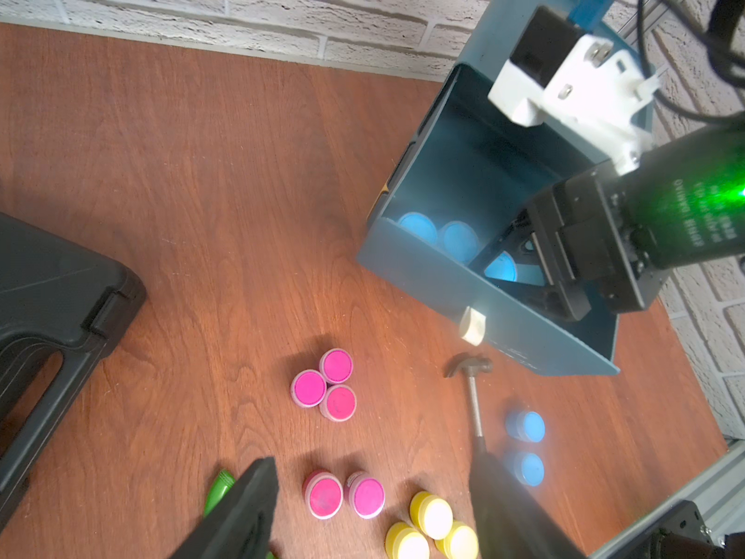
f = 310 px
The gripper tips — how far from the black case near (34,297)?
29 centimetres.
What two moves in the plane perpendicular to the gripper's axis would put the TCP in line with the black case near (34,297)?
Left: 25 centimetres, down: 2 centimetres.
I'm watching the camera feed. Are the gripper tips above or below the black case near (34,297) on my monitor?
Below.
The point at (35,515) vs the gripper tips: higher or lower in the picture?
Lower.
